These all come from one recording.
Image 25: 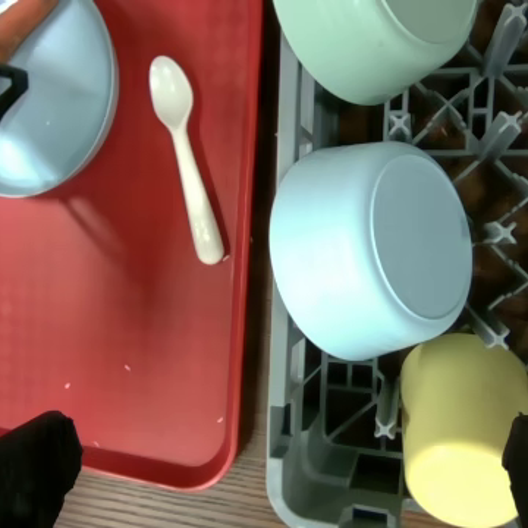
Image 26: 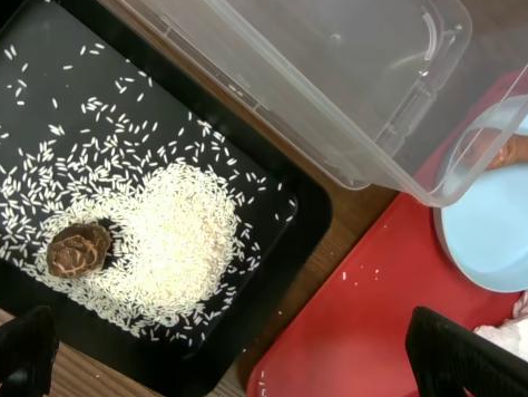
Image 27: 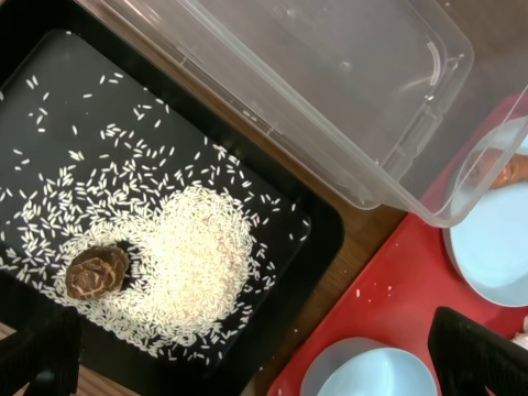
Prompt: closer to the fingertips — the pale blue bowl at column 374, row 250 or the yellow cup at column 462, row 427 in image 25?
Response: the pale blue bowl

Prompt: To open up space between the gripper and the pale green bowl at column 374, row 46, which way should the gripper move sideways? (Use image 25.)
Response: left

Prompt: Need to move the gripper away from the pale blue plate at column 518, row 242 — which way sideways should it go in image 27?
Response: left

